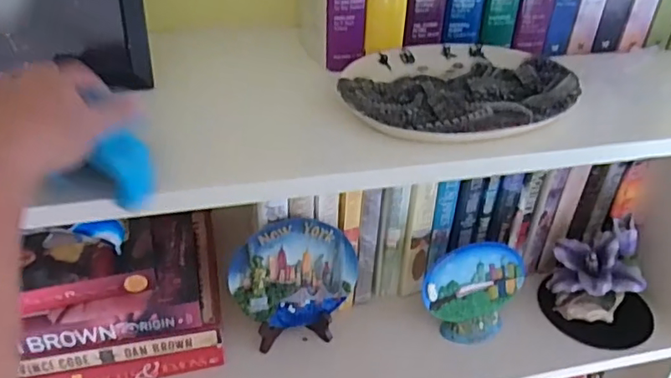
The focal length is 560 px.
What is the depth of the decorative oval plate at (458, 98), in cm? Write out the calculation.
Edges: (336, 92), (581, 92)
True size ≈ 22.4 cm
Size in pixels = 581 - 336 = 245 px
Depth = focal length * true size / size in pixels = 560 * 22.4 / 245 = 51.2 cm
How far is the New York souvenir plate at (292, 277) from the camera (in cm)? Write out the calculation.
Edges: (266, 224), (266, 353)
True size ≈ 14.6 cm
Size in pixels = 353 - 224 = 129 px
Depth = focal length * true size / size in pixels = 560 * 14.6 / 129 = 63.4 cm
